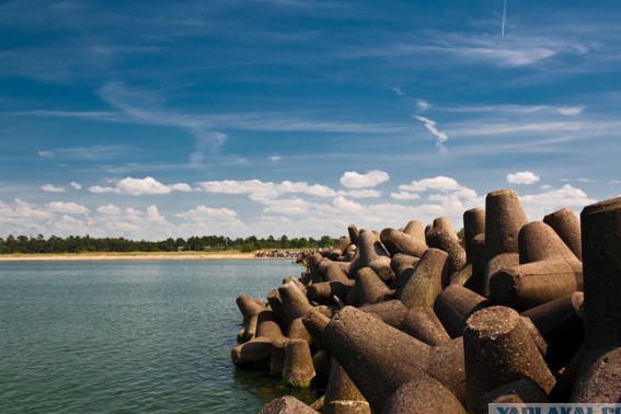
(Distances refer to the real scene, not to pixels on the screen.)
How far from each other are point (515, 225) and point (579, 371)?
435 cm

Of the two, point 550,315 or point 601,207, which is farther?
point 550,315

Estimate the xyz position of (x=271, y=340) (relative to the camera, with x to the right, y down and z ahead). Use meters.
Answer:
(-0.90, 3.05, 12.76)

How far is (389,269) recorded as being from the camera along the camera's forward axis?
41.5 ft

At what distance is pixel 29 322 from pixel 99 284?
82.4 feet

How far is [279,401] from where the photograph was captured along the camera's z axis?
494 cm

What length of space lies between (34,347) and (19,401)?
256 inches

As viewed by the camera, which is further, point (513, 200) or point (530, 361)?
point (513, 200)

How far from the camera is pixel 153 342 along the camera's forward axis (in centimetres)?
1710

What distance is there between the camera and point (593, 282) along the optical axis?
5118mm

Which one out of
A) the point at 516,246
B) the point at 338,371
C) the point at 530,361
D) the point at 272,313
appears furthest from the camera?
the point at 272,313

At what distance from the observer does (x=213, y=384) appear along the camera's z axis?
37.7 ft

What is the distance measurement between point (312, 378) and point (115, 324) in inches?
534

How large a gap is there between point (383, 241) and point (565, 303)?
9465mm

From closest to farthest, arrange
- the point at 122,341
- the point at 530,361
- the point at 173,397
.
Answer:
the point at 530,361
the point at 173,397
the point at 122,341

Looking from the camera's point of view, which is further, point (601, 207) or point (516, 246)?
point (516, 246)

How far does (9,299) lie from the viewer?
3404 centimetres

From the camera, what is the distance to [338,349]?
6.04 metres

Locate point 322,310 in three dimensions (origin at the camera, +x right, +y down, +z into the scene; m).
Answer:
(0.27, 2.27, 12.19)

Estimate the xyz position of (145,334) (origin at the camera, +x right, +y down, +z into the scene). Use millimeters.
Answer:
(-5528, 4274, 18761)

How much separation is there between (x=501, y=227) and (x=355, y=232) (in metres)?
13.1

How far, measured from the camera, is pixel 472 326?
4.99 metres

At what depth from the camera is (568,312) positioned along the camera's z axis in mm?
5942
